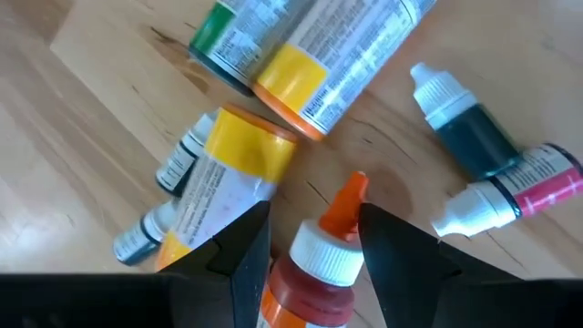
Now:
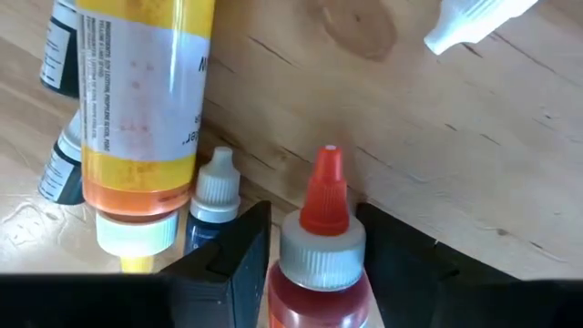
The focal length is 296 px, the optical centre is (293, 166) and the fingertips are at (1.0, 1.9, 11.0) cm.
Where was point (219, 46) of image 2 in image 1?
[285, 184]
